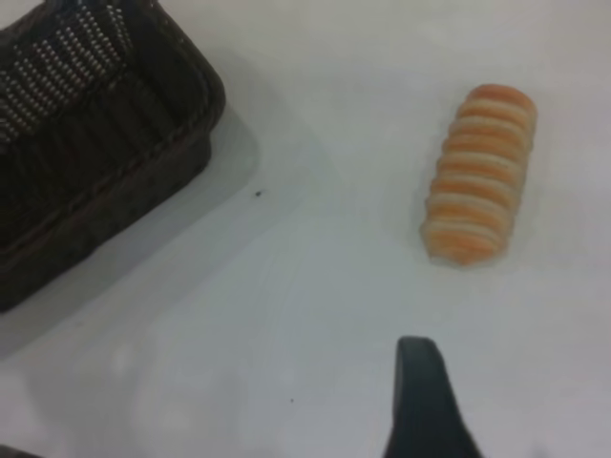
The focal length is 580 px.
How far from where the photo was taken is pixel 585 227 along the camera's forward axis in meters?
0.43

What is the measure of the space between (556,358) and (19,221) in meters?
0.44

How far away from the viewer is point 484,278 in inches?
16.98

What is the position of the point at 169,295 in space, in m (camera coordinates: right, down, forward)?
(-0.107, 0.050, 0.474)

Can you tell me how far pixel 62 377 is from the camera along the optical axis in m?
0.46

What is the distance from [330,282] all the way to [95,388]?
20.0 cm

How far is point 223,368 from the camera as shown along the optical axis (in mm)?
441

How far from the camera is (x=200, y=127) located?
424mm

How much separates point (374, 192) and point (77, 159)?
268mm

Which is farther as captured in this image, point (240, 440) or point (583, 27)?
point (583, 27)

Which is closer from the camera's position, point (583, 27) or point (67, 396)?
point (67, 396)

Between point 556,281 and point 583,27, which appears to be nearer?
point 556,281

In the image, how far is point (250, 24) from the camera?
57.2 centimetres

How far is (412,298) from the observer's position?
435mm

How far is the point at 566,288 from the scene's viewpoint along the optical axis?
1.370ft

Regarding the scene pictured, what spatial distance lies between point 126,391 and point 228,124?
0.804 feet

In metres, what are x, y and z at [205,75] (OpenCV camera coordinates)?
(-0.070, -0.117, 0.431)
